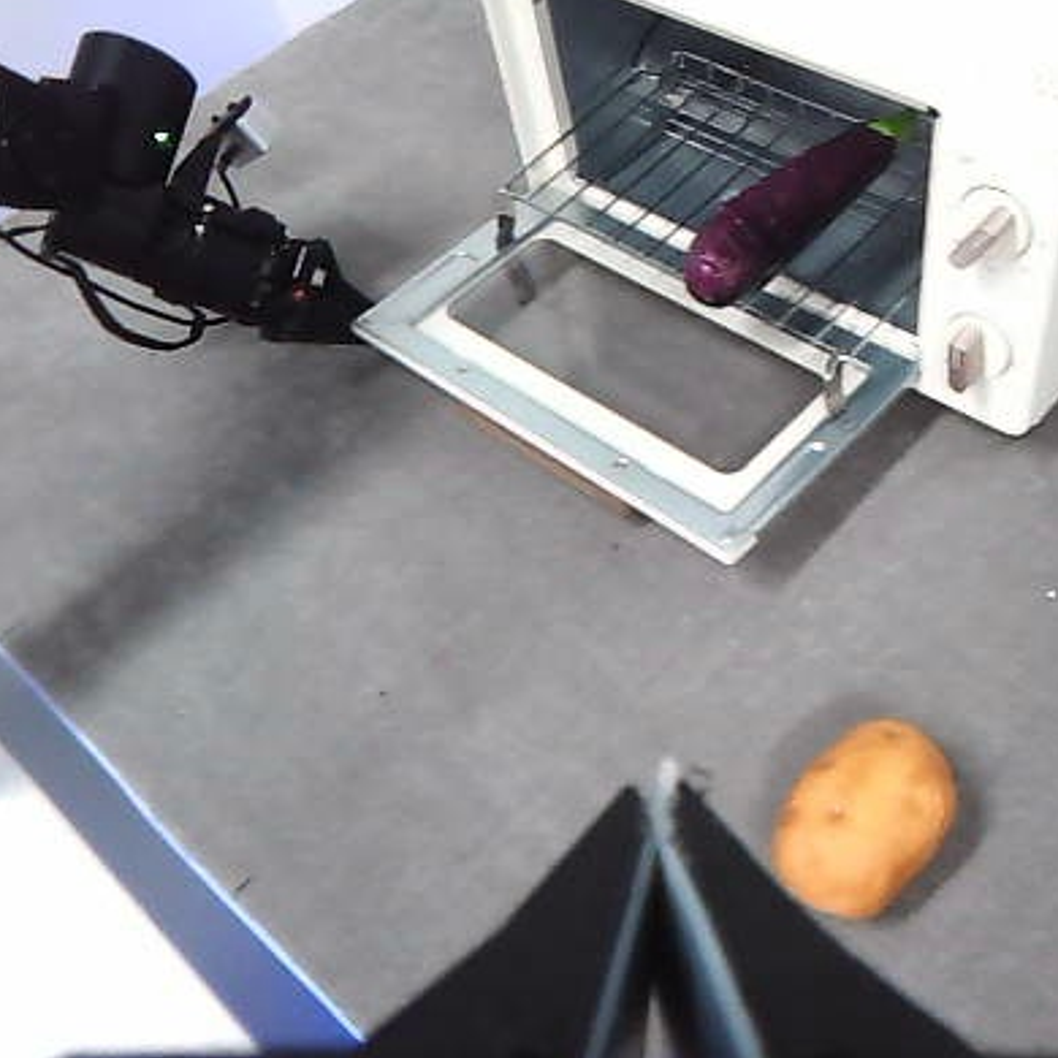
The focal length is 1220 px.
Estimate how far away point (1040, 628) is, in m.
0.60
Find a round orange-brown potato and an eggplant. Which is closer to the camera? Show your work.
Round orange-brown potato: pixel (866, 815), depth ≈ 49.6 cm
Eggplant: pixel (763, 229), depth ≈ 61.6 cm
Comparison: 49.6 < 61.6
Closer: round orange-brown potato
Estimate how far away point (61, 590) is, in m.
0.68
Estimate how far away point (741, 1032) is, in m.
0.08
